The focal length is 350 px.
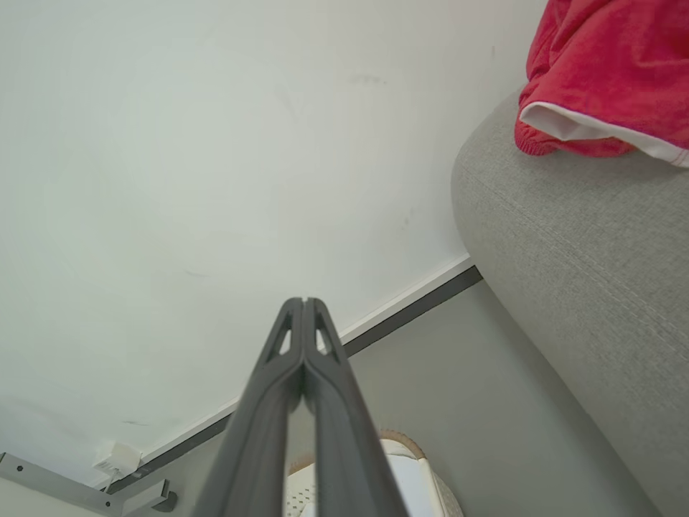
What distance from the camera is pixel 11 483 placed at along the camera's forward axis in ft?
2.027

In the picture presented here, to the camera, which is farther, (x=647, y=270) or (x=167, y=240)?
(x=167, y=240)

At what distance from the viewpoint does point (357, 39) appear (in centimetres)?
48.9

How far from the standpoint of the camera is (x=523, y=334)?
0.597 metres

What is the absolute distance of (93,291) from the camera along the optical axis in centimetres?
61.1

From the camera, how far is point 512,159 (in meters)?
0.344

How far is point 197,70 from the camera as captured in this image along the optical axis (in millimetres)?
470

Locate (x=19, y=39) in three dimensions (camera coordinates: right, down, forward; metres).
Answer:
(-0.424, -0.290, 0.411)

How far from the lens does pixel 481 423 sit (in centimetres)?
53.4

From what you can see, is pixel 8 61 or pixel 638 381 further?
pixel 8 61

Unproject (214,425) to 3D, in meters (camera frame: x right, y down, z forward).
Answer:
(-0.345, 0.438, 0.848)

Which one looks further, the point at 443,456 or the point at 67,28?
the point at 443,456

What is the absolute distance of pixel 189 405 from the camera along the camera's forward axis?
0.813 meters

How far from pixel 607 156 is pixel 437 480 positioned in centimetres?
35.6

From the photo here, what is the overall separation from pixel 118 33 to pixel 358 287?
1.790ft

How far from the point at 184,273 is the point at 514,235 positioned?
543mm

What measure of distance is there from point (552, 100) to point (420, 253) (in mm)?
470
